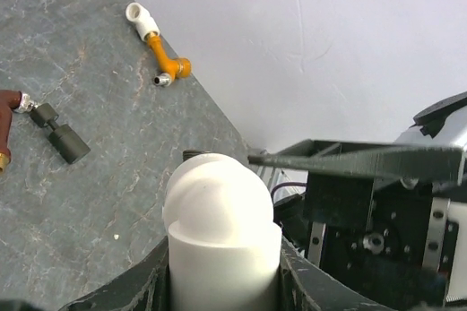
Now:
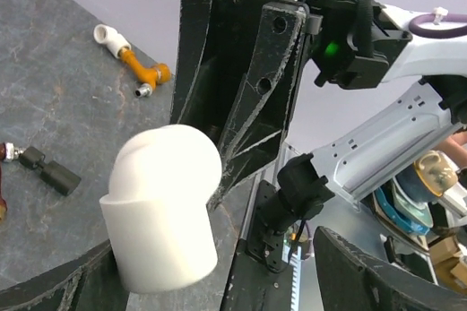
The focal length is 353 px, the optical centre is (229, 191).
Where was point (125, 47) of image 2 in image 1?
[153, 32]
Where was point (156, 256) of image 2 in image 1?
moved
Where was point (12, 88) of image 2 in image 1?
[36, 38]
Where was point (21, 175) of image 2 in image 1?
[28, 130]
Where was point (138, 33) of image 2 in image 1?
[166, 23]
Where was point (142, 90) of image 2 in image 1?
[161, 78]
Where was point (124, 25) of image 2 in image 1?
[154, 11]
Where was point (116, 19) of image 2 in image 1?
[148, 2]
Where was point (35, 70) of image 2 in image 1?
[62, 27]
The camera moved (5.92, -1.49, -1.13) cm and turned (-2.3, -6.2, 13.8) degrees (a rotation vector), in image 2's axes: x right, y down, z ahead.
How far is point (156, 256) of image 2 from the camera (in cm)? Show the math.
Same point in image 1: it moved, so can't triangulate
Estimated depth ≈ 10.3 cm
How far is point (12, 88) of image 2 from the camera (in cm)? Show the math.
Same point in image 1: (36, 38)
Lens distortion: small
Corrected for the turn = (36, 38) rotated by (2.3, 6.2, -13.8) degrees = (50, 74)
Parallax in x = 50 - 12 = 38 px
Pixels from centre = 50 - 229 = -179 px
Depth = (focal length · move right - pixels from centre · move ahead) / parallax = (353 · 5.92 - (-179) · (-1.13)) / 38 = (2089.76 - 202.27) / 38 = 1887.49 / 38 = 49.7 cm
